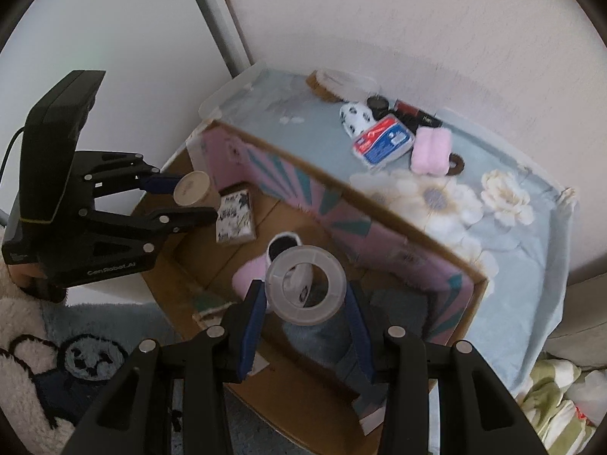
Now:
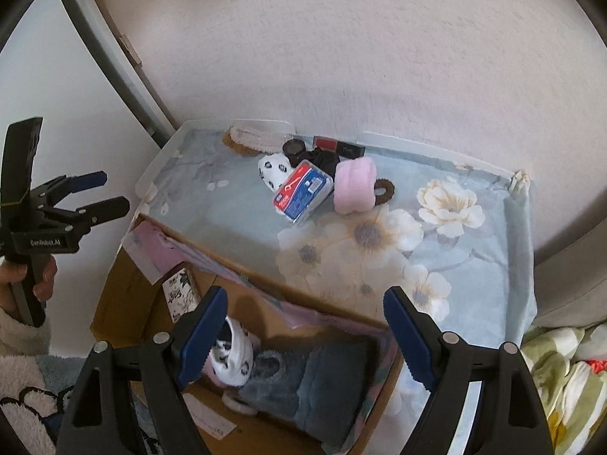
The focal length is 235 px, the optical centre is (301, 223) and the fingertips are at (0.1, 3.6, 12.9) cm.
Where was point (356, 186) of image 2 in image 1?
[435, 151]
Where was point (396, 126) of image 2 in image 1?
[475, 112]
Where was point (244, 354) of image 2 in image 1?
[306, 279]
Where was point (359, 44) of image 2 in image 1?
[462, 31]
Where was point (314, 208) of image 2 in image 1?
[390, 161]
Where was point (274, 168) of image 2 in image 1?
[359, 114]
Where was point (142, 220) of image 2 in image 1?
[215, 126]
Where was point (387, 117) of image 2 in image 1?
[470, 101]
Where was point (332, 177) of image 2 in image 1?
[414, 137]
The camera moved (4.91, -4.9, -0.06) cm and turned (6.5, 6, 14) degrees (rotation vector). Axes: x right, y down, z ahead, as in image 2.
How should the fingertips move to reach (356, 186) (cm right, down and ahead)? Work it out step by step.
Match in image 1: (435, 151)
Lens distortion: too large to triangulate
Depth ≈ 27.3 cm
Right of the camera ≈ 6.6 cm
Down from the camera ≈ -4.5 cm
From the fingertips = (right, down, depth) - fingertips = (6.6, -4.5, 27.3) - (0.1, 3.6, 12.9) = (6.5, -8.1, 14.4) cm
Would closing now pinch that exact spot? no
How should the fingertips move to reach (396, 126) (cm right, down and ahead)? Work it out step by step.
Match in image 1: (475, 112)
Lens distortion: too large to triangulate
Depth ≈ 27.8 cm
Right of the camera ≈ 12.8 cm
Down from the camera ≈ -13.2 cm
From the fingertips = (right, down, depth) - fingertips = (12.8, -13.2, 27.8) - (0.1, 3.6, 12.9) = (12.7, -16.8, 14.9) cm
Would closing now pinch that exact spot? no
